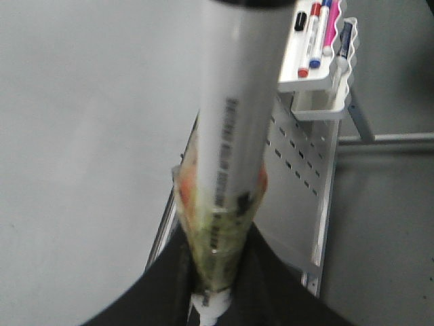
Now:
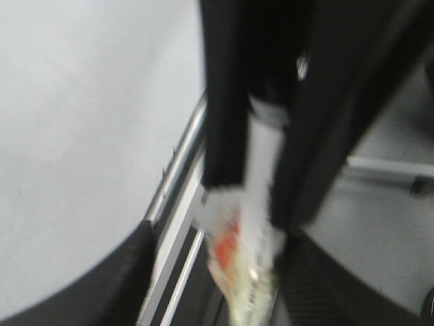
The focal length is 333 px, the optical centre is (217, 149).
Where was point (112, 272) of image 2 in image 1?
on the gripper
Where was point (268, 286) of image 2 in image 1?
moved
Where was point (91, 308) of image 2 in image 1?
on the gripper
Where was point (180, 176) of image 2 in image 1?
hidden
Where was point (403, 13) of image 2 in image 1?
moved
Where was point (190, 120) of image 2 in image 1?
[194, 121]
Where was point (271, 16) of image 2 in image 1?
moved
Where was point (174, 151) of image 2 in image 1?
[181, 156]
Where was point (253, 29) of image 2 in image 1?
moved
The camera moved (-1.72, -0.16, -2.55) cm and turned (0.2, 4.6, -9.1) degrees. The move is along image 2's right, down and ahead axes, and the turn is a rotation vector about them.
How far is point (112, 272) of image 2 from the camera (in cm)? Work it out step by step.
In image 1: it moves with the camera, so can't triangulate
Depth by eye ≈ 9.5 cm
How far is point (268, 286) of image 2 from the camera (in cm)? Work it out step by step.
In image 1: it moved, so can't triangulate
Depth by eye ≈ 11.1 cm
